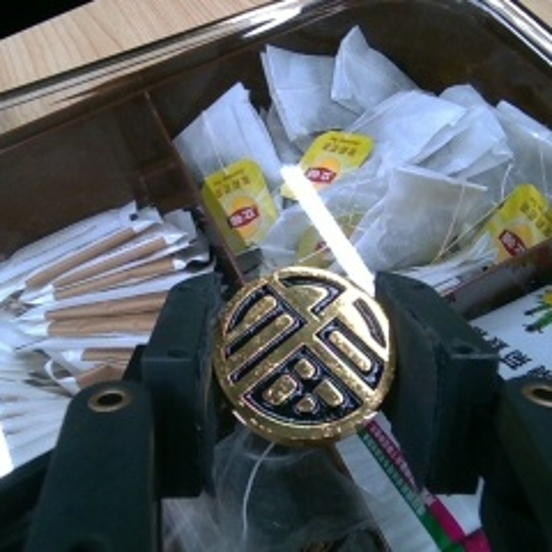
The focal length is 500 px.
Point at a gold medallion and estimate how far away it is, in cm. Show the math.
Position in the image: (300, 355)
Opposite edges: (302, 267), (302, 442)
Span in the image = 442 − 267 = 175 px
Physical span ≈ 3.2 cm
Depth = focal length × physical span / span in the image = 500 × 3.2 / 175 = 9.1 cm
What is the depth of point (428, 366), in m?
0.074
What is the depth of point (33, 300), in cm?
17.4
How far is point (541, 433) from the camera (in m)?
0.060
